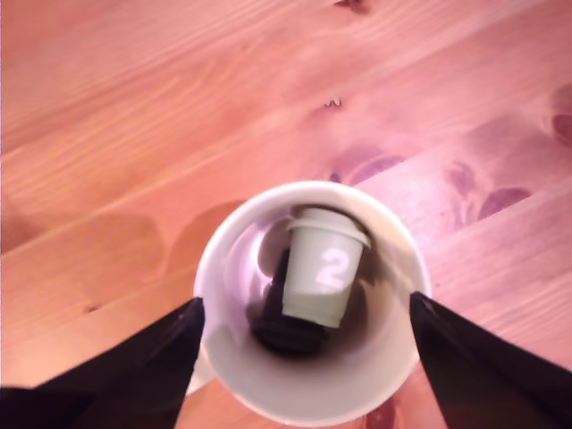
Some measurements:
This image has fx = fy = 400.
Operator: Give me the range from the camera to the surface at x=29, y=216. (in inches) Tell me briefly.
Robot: From the viewpoint of this photo, the surface at x=29, y=216 is 8.4 inches away.
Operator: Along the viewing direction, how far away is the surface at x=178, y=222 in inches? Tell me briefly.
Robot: The depth of the surface at x=178, y=222 is 8.4 inches.
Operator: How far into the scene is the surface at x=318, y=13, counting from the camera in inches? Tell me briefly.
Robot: The distance between the lens and the surface at x=318, y=13 is 8.7 inches.
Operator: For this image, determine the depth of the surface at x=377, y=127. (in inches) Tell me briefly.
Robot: Measured from the camera, the surface at x=377, y=127 is 8.6 inches away.
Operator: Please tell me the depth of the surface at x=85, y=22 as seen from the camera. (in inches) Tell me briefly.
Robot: The z-distance from the camera to the surface at x=85, y=22 is 8.5 inches.
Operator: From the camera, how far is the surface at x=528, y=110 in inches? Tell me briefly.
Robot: In camera coordinates, the surface at x=528, y=110 has a depth of 8.7 inches.
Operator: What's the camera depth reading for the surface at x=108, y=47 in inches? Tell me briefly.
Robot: Measured from the camera, the surface at x=108, y=47 is 8.5 inches away.
